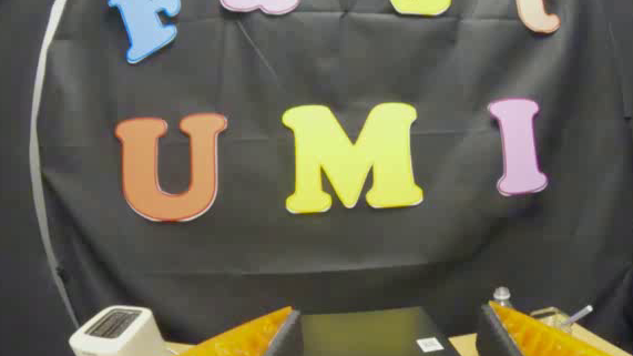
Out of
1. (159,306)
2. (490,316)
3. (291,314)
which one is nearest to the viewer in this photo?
(490,316)

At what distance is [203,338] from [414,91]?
38.12 inches

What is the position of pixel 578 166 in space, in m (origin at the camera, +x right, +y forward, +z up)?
(0.779, 0.889, 0.040)

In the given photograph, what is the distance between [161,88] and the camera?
937mm

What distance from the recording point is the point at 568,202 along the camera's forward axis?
0.879 metres

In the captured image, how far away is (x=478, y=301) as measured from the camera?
2.829 feet

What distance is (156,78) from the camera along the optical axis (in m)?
0.940

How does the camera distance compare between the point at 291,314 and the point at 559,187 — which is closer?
the point at 291,314

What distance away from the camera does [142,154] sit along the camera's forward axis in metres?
0.910

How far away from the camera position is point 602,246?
84.1 cm

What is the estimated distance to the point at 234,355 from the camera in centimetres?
10.7

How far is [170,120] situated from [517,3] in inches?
45.89

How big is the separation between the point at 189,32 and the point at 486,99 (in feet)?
2.950

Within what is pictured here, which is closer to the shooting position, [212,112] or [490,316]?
[490,316]

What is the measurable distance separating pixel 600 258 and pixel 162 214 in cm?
127.9

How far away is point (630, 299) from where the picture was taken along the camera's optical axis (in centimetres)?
81.3

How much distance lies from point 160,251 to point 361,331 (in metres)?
0.602

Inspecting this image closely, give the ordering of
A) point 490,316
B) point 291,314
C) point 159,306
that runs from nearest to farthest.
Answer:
point 490,316
point 291,314
point 159,306

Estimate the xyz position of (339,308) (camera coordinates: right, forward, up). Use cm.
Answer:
(4.7, 86.8, -38.0)

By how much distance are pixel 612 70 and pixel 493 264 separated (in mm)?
896

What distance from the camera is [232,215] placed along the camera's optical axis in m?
0.899

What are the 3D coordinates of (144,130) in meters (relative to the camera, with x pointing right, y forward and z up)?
(-0.482, 0.919, 0.146)

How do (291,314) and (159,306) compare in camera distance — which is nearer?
(291,314)
